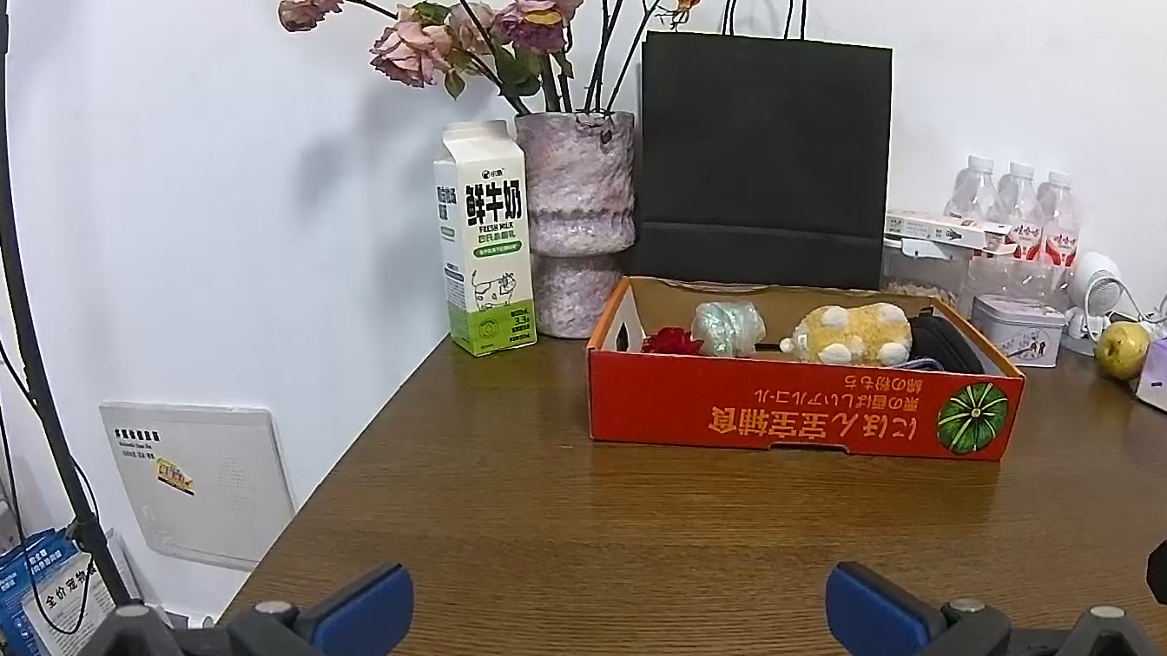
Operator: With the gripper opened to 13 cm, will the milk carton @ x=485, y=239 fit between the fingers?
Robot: yes
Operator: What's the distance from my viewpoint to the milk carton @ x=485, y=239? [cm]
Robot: Somewhere near 60.9 cm.
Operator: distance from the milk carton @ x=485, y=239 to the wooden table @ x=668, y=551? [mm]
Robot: Best guess: 382 mm.
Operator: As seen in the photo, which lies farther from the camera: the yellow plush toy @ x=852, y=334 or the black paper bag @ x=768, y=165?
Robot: The black paper bag is further away.
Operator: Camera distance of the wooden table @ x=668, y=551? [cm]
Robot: I'd say 36.4 cm.
